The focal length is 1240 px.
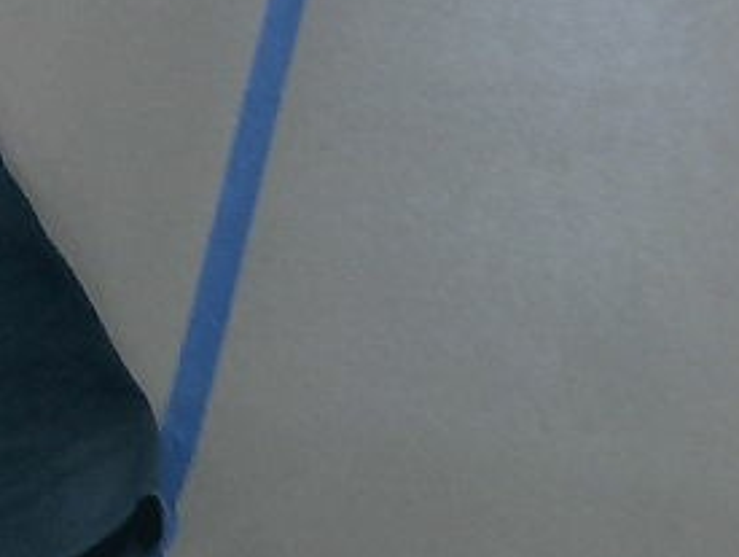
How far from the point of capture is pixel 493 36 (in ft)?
1.136

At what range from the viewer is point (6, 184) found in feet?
1.081

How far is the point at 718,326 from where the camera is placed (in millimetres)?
325

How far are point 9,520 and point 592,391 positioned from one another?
0.150 meters

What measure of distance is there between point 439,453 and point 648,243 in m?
0.079

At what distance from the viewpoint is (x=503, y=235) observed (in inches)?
13.00

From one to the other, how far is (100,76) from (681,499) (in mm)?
189

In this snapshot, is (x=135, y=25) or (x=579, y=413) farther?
(x=135, y=25)

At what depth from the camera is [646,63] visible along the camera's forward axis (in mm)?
345

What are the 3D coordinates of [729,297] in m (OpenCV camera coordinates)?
(0.094, 0.005, 0.327)

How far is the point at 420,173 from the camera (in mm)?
334

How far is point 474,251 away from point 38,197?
0.381 ft

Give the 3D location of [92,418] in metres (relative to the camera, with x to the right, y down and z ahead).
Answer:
(-0.070, 0.035, 0.310)

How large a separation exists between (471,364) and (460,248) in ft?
0.102

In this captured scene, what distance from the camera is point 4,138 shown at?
33.5 cm

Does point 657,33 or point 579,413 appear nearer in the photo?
point 579,413

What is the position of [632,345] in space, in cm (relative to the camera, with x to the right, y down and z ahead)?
(6.8, 1.8, 32.3)

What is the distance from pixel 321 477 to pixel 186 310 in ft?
0.183

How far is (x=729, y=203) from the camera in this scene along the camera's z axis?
0.334 meters

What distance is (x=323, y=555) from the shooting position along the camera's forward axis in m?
0.305
